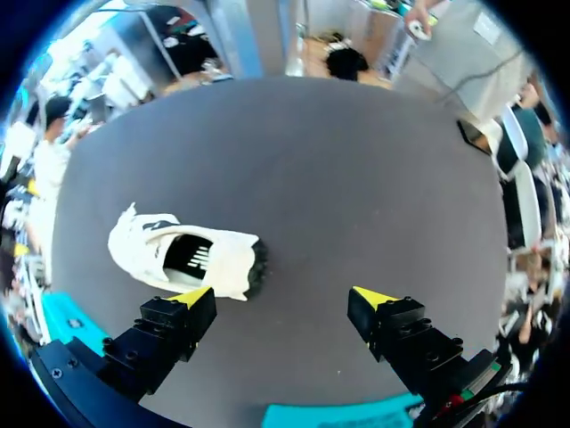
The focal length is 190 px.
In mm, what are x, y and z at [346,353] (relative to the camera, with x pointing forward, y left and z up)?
(219, -94, -203)

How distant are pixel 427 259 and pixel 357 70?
164.0cm

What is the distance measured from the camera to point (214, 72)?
4.422 feet

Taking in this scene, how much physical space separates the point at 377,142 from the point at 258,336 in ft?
1.220

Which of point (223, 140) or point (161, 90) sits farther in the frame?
point (161, 90)

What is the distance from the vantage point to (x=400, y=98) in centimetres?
30.7

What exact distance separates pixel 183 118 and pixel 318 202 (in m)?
0.340

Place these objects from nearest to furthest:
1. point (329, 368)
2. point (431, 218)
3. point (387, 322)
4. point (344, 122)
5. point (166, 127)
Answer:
point (387, 322)
point (329, 368)
point (431, 218)
point (344, 122)
point (166, 127)

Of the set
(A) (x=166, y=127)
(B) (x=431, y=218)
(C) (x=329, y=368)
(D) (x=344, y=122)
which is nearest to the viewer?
(C) (x=329, y=368)

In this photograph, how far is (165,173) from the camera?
304mm

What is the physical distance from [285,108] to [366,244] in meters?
0.278

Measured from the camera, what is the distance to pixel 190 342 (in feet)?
0.216

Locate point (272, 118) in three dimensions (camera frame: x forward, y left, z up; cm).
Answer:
(30.9, 2.1, 18.2)

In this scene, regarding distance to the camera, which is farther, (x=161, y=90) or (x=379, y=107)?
(x=161, y=90)

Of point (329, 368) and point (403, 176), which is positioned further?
point (403, 176)

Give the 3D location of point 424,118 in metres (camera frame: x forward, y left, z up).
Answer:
(0.294, -0.322, 0.229)

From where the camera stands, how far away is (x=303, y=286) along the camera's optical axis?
24.7 centimetres

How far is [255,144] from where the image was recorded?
0.299 metres

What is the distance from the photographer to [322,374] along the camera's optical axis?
0.697ft

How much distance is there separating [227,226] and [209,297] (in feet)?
0.613

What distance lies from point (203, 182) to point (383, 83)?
1840mm

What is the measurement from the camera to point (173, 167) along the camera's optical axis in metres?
0.305

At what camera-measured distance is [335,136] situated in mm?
292
